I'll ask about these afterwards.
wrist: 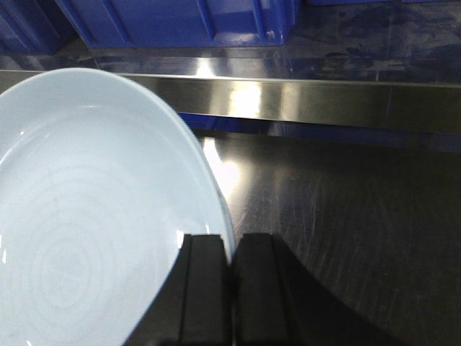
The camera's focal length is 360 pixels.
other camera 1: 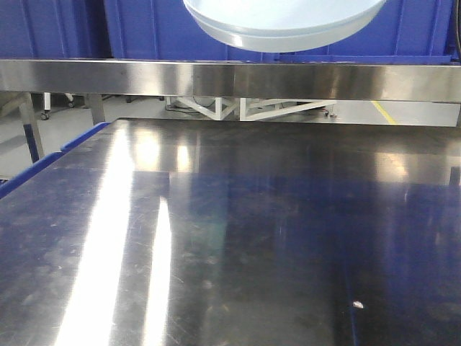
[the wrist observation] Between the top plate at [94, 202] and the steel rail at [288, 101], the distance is 10 in.
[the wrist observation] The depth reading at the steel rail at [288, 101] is 15 in.
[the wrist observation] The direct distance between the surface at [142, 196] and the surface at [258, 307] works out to 4 in.
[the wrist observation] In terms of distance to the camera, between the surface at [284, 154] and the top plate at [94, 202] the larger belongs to the surface at [284, 154].
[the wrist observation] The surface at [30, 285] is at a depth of 7 in.
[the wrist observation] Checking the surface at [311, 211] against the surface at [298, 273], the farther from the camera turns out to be the surface at [311, 211].
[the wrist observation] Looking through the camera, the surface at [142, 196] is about 7 in away.
